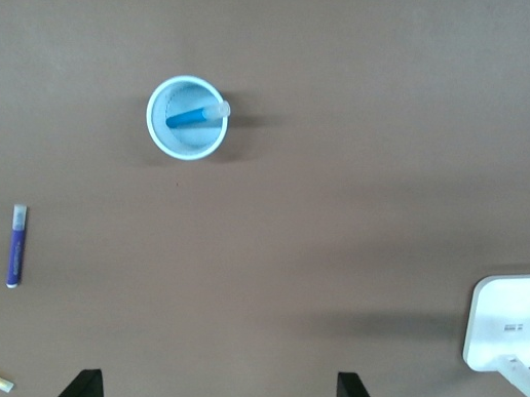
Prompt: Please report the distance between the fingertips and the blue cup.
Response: 40.7 centimetres

